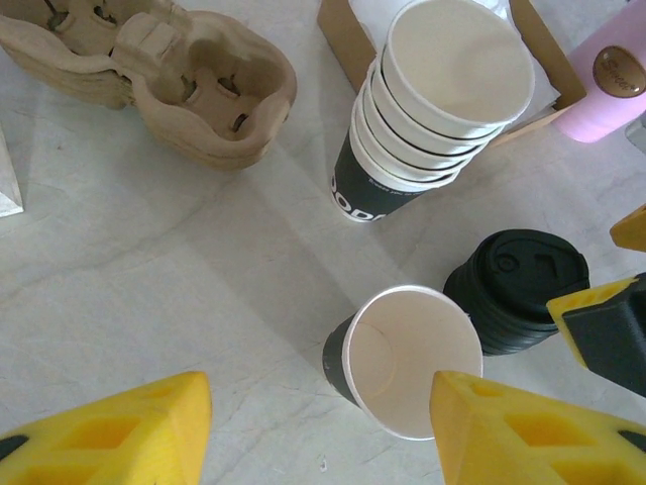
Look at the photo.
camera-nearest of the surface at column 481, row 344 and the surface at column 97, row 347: the surface at column 97, row 347
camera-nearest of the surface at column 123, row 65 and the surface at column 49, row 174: the surface at column 123, row 65
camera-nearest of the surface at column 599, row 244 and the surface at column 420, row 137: the surface at column 420, row 137
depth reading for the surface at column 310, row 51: 416 millimeters
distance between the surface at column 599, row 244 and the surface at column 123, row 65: 491 millimeters
